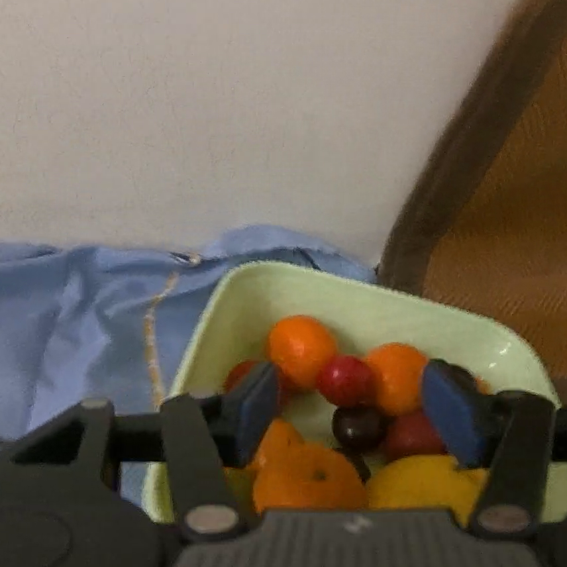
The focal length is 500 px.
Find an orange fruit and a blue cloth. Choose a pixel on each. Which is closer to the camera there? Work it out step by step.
Orange fruit: pixel (303, 344), depth ≈ 23.3 cm
Blue cloth: pixel (15, 332), depth ≈ 20.7 cm
Compare the depths: 20.7 < 23.3
Closer: blue cloth
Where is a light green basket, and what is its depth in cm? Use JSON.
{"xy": [254, 296], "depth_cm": 24.5}
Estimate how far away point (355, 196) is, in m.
0.307
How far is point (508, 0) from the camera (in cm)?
25.1
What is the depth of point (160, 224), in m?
0.270
